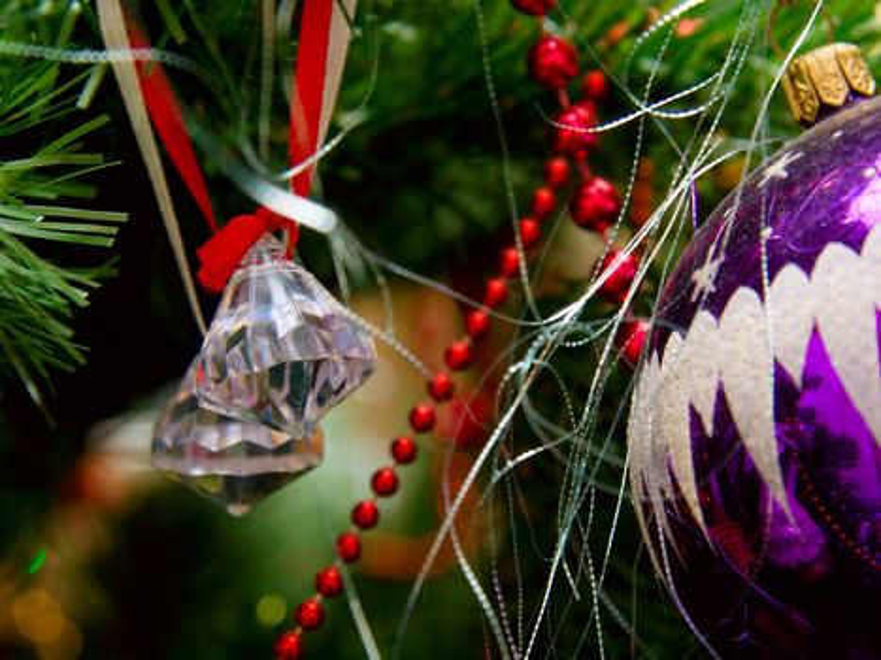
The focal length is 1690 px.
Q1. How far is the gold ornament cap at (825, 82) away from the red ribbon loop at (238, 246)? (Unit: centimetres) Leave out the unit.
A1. 10.4

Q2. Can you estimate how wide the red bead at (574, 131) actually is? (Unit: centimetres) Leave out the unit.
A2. 0.9

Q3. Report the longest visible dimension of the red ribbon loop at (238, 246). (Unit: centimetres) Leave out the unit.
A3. 1.9

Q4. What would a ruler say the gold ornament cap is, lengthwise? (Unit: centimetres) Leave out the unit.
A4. 1.5

